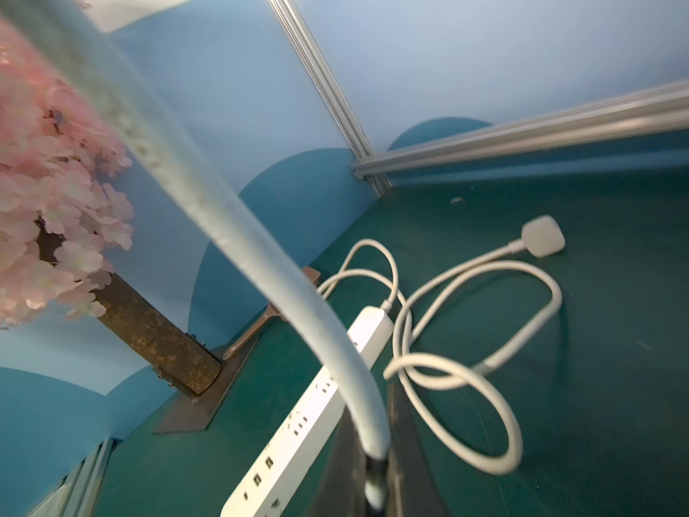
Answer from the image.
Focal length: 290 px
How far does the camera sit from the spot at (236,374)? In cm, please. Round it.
That's 48 cm.
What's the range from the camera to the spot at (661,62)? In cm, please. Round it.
Roughly 25 cm from the viewpoint.
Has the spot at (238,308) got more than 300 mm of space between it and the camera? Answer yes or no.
Yes.
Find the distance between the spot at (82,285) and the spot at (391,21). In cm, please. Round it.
About 56 cm.
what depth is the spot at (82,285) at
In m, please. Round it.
The spot at (82,285) sits about 0.39 m away.
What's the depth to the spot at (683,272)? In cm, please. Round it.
Around 20 cm.
